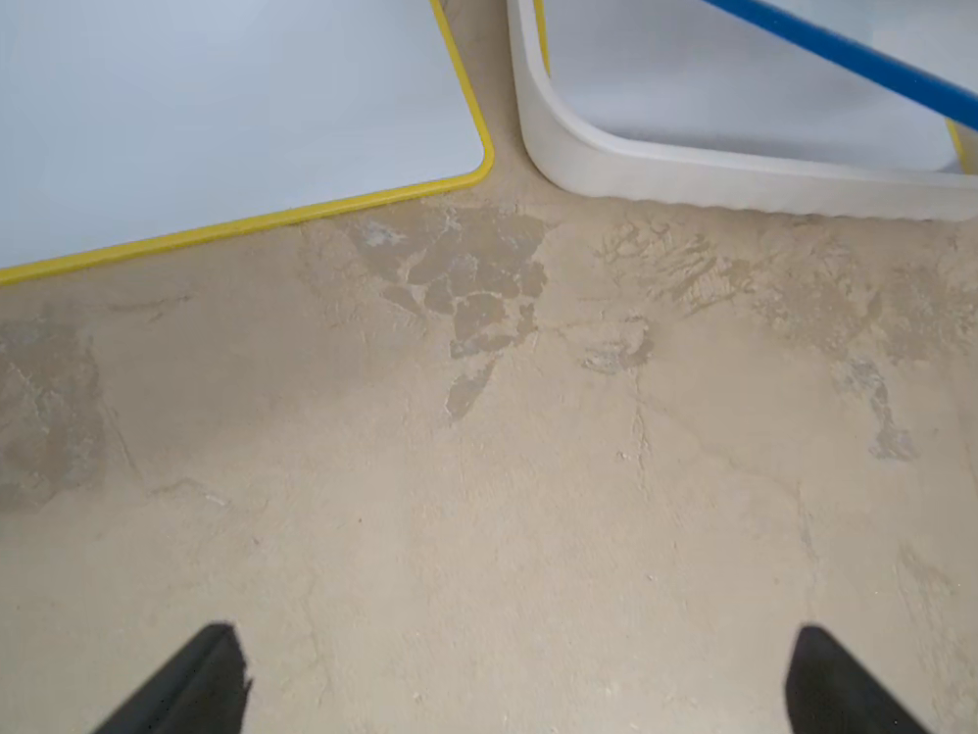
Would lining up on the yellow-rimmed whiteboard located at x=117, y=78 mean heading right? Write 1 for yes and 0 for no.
0
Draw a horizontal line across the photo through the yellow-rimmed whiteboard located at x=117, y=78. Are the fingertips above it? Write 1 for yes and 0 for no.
0
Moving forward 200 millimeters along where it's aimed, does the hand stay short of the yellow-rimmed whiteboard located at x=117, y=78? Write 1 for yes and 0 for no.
1
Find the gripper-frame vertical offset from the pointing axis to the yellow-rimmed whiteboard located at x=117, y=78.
up by 25 millimeters
